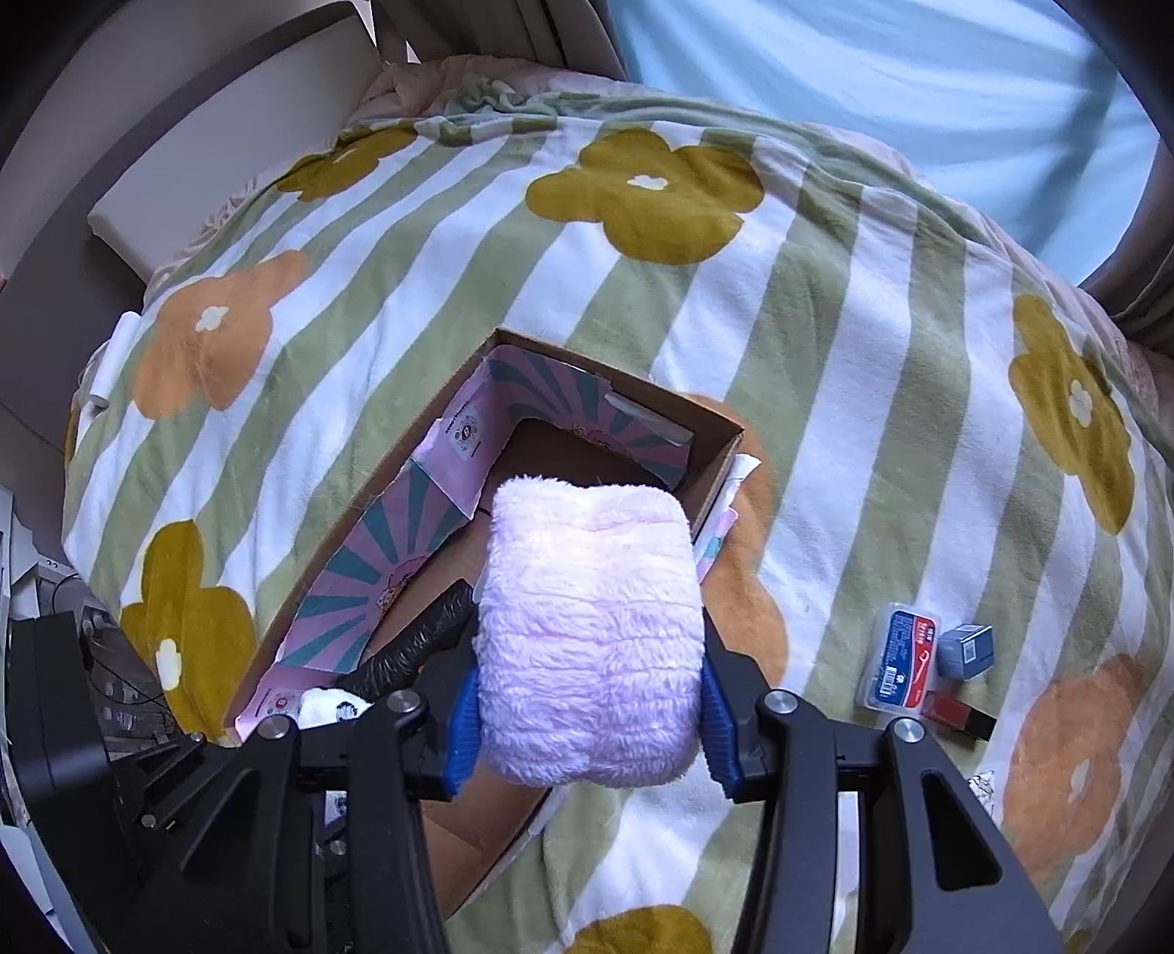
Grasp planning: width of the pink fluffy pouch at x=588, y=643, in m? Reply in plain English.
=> For the pink fluffy pouch at x=588, y=643, the width is 0.049 meters.
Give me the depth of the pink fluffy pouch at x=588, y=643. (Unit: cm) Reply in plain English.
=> Relative to the camera, the pink fluffy pouch at x=588, y=643 sits at a depth of 9.2 centimeters.
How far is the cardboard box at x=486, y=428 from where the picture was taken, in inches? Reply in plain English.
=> The depth of the cardboard box at x=486, y=428 is 11.7 inches.
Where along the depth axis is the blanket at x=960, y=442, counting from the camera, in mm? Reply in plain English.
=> The camera is separated from the blanket at x=960, y=442 by 272 millimeters.
